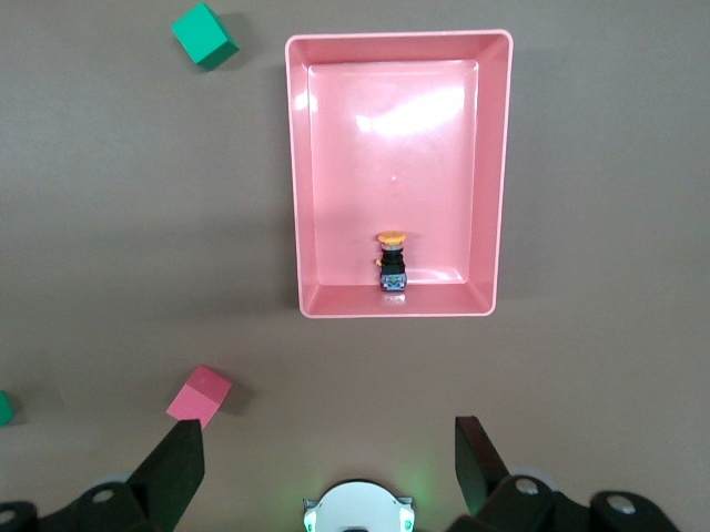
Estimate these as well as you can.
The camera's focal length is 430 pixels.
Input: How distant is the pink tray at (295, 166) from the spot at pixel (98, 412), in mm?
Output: approx 548 mm
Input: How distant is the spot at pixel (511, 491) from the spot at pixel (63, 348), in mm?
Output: approx 758 mm
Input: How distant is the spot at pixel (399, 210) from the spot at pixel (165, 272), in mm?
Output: approx 354 mm
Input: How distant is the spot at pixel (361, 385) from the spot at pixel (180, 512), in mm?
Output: approx 560 mm
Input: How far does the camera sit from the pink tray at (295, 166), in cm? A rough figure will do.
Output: It's 48 cm away.
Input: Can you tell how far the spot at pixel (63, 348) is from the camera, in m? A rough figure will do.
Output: Roughly 0.67 m.
